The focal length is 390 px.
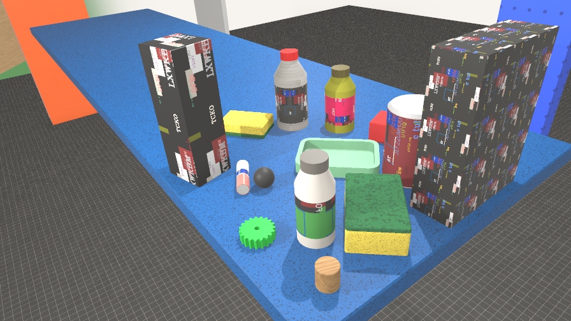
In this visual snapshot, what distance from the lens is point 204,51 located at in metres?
0.492

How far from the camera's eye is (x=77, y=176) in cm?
224.0

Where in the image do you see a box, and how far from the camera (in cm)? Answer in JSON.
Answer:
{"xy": [187, 105], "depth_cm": 49.6}

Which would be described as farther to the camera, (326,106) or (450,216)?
(326,106)

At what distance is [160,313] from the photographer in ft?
4.582

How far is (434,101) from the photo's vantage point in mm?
406

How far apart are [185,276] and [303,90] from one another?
113.8 centimetres

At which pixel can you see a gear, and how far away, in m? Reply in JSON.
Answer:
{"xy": [257, 232], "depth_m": 0.447}

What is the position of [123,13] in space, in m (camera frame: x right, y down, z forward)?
(-0.778, -0.705, 1.851)

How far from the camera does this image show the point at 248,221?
46.5 cm

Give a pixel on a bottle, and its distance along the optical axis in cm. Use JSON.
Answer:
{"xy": [315, 200], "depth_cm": 40.1}

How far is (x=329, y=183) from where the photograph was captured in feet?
1.321

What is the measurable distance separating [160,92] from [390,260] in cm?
35.3

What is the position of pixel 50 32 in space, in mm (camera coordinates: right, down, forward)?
(-961, -524, 1574)

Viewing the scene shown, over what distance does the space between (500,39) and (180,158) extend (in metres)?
0.419

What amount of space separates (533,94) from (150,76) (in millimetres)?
472

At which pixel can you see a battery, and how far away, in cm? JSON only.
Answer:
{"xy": [243, 177], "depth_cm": 53.9}

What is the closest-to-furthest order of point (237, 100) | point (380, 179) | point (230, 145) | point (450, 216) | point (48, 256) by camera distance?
point (450, 216)
point (380, 179)
point (230, 145)
point (237, 100)
point (48, 256)

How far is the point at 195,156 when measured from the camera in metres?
0.531

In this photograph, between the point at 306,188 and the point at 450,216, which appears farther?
the point at 450,216

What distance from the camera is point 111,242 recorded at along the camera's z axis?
68.20 inches
